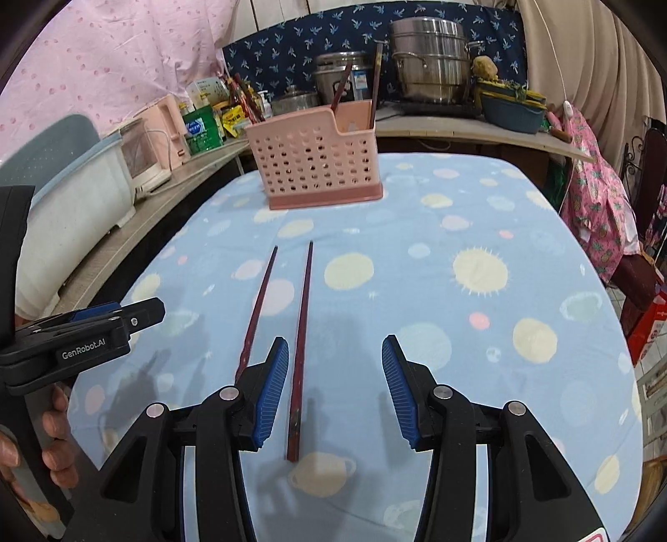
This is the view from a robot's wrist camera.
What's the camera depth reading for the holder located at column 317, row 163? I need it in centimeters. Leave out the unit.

33.7

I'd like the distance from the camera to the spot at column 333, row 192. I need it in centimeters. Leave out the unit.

36.7

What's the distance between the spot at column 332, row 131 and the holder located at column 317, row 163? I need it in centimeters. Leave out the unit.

5.3

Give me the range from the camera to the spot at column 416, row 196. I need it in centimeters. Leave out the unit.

35.8

